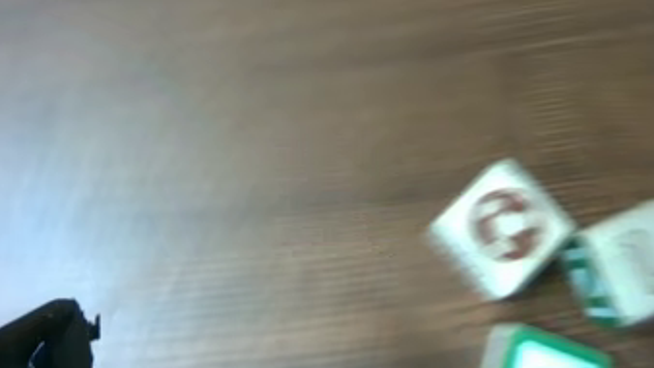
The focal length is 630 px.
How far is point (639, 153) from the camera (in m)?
0.23
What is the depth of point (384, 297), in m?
0.21
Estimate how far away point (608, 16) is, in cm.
24.6
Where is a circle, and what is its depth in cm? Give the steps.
Pixel: (504, 208)
Endpoints: (490, 192), (522, 257)
Apparent size = sqrt((522 - 490)**2 + (257 - 192)**2) = 72 px
Physical size ~ 2.1 cm
Distance from the camera = focal length * physical size / apparent size = 630 * 2.1 / 72 = 18.4 cm
